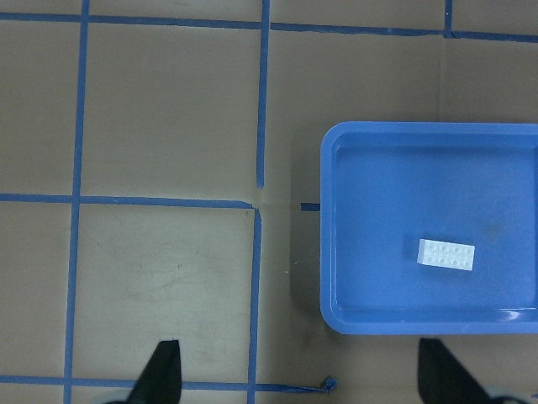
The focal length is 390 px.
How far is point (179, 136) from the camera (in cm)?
52.6
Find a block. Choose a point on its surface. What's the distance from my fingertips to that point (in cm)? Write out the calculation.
Where the fingertips would meet: at (301, 343), depth ≈ 16.0 cm
Block: at (452, 256), depth ≈ 49.8 cm
Ahead = object depth - fingertip depth = 49.8 - 16.0 = 33.8 cm
Right of the fingertips ≈ 21.9 cm
Down from the fingertips ≈ 1.2 cm
Straight-line distance = √(ahead² + right² + down²) = √(33.8² + 21.9² + 1.2²) = 40.3 cm
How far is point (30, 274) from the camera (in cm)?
52.0
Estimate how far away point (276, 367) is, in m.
0.52
